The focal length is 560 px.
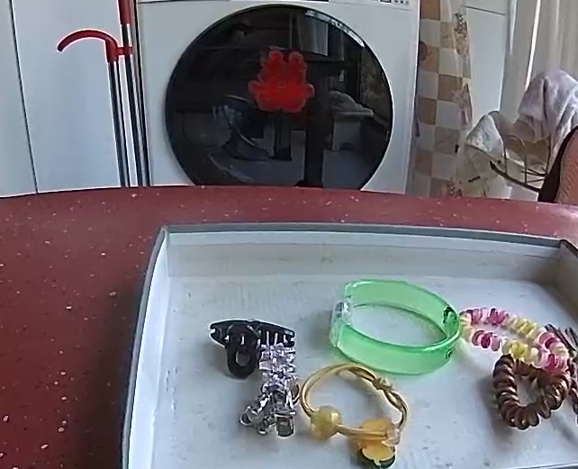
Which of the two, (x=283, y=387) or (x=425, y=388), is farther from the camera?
(x=425, y=388)

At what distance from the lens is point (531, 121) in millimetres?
1021

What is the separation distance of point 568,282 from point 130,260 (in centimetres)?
31.1

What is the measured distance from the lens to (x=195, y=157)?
1.21 m

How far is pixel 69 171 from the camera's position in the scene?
3.900 feet

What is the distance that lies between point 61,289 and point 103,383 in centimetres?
10.9

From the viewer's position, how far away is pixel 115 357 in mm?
272

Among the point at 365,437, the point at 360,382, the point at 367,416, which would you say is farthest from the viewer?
the point at 360,382

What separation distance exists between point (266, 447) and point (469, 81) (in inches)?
50.65

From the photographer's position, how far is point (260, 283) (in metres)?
0.34

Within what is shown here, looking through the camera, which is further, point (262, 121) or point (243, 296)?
point (262, 121)

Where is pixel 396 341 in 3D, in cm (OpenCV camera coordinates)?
(5.9, 5.6, 29.5)

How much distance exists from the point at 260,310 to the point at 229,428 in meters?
0.10

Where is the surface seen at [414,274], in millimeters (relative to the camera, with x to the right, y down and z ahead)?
(85, 24, 370)

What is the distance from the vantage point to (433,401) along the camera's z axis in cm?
25.0

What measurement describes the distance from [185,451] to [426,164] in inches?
48.96

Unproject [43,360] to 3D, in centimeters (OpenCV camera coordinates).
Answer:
(-12.9, 6.3, 26.7)

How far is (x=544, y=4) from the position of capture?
1085 millimetres

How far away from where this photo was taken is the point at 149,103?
3.766 feet

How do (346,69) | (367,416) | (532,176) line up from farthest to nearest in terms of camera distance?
(346,69), (532,176), (367,416)

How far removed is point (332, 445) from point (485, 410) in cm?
8.2

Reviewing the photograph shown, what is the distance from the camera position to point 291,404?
9.08 inches

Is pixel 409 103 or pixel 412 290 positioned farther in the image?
pixel 409 103
